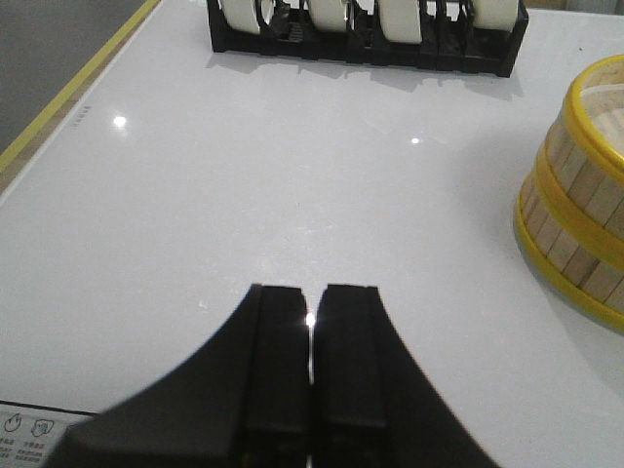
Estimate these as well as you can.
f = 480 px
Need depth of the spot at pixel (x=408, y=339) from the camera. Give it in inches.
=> 14.2 in
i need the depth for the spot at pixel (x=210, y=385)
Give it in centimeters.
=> 7.6 cm
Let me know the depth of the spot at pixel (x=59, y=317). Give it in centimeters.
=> 36.6 cm
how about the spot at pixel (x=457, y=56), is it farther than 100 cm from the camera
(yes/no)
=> no
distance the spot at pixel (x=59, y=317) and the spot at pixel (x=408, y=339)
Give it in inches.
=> 10.4 in
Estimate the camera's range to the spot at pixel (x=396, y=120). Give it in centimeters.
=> 56.2 cm
